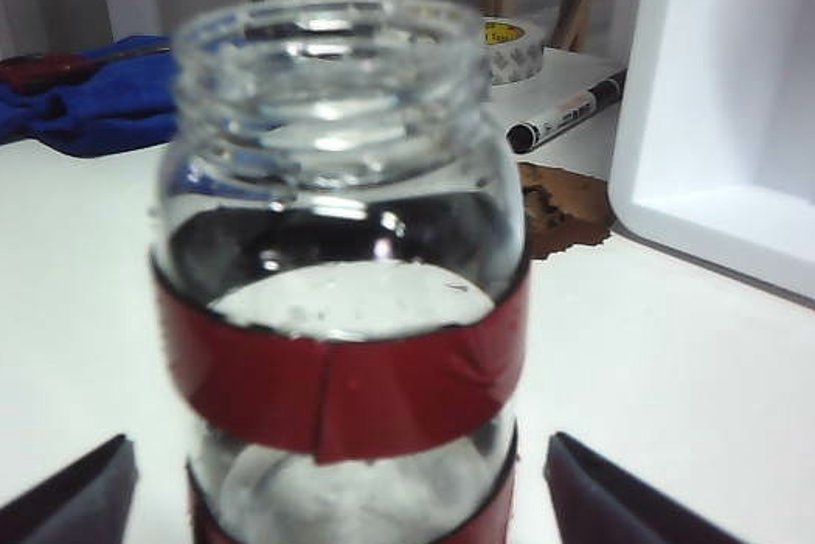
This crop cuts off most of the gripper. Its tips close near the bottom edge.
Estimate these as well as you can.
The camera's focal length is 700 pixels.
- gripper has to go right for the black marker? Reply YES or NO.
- YES
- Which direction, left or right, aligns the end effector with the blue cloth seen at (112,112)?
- That's left.
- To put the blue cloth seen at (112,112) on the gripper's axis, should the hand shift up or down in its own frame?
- You'd move down.
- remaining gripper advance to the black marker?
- It's 317 millimeters.
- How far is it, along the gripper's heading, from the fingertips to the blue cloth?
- Something like 337 millimeters.
